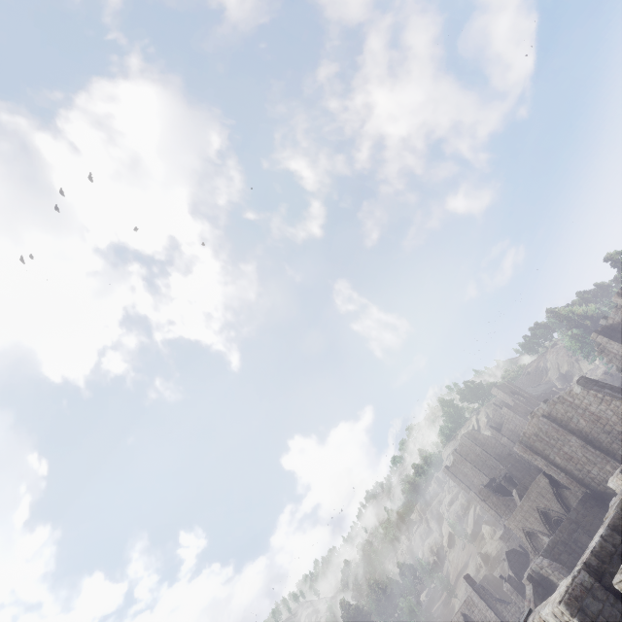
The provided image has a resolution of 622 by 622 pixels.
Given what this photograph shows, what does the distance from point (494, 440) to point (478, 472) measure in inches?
299

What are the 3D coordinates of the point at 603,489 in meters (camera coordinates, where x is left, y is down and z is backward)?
(-25.44, 15.54, -27.09)

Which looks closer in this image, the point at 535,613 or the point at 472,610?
the point at 535,613

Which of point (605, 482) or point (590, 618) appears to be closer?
point (590, 618)

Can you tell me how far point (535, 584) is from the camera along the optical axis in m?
23.2

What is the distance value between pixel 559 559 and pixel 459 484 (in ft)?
138

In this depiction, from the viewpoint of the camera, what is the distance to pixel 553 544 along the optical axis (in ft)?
82.1

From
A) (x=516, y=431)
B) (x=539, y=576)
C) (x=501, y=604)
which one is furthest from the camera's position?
(x=516, y=431)

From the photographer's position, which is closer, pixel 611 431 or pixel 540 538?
pixel 611 431

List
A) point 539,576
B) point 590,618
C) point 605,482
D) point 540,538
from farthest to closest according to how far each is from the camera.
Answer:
point 540,538 → point 605,482 → point 539,576 → point 590,618

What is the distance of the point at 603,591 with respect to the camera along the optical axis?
847 centimetres

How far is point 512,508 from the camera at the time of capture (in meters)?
45.7

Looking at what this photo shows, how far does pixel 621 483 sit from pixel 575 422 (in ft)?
43.4

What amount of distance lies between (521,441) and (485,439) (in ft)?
96.6

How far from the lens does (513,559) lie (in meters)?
40.0

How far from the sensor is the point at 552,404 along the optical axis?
1096 inches

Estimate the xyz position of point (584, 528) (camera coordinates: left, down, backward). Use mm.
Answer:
(-22638, 17974, -25734)

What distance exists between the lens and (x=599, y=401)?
24594 mm

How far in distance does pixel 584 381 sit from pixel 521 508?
18.4 m

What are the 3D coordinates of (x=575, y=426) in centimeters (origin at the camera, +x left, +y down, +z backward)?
(-2286, 994, -2684)

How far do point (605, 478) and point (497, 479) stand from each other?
99.6 ft

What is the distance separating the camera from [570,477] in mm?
28875

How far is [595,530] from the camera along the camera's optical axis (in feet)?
83.9
